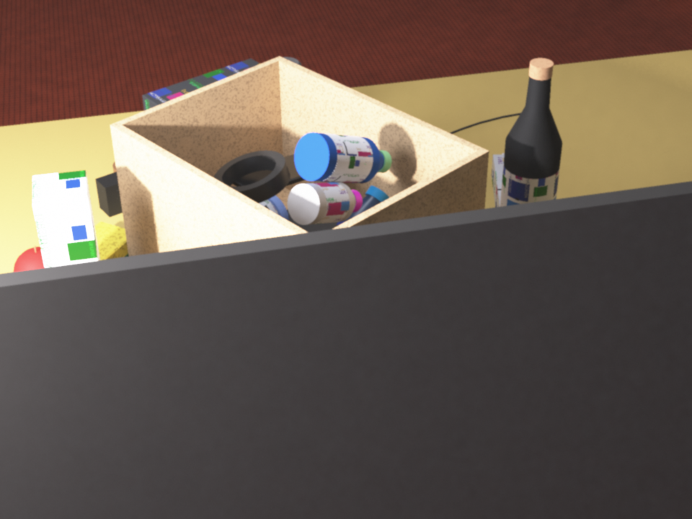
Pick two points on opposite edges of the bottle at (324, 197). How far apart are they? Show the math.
True span ≈ 5.0 cm
Edges: (323, 183), (326, 222)
Span in pixels = √((326 − 323)² + (222 − 183)²) = 39 px
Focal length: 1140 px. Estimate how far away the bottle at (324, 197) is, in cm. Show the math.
Distance from the camera = focal length × true span / span in pixels = 1140 × 5.0 / 39 = 146.2 cm
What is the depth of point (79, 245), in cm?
142.7
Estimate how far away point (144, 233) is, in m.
1.565
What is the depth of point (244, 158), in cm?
156.0
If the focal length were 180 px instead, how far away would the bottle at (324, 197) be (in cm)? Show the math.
Distance from the camera = focal length × true span / span in pixels = 180 × 5.0 / 39 = 23.1 cm
